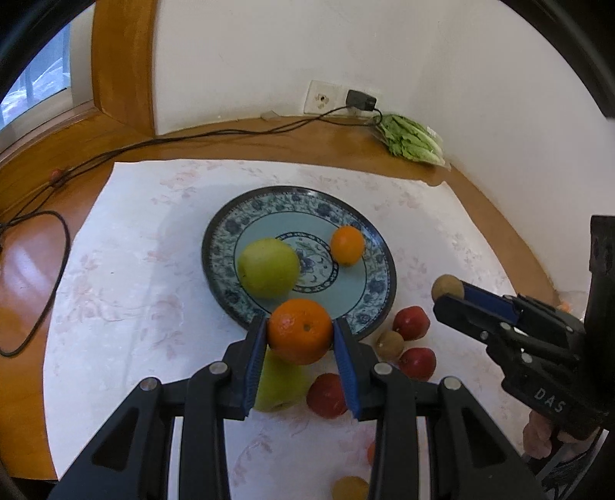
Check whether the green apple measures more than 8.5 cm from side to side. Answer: Nope
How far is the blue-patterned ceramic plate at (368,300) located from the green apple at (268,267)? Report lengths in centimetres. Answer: 9.5 cm
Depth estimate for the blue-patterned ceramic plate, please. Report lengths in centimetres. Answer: 19.8 cm
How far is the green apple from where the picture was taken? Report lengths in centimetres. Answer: 15.8 cm
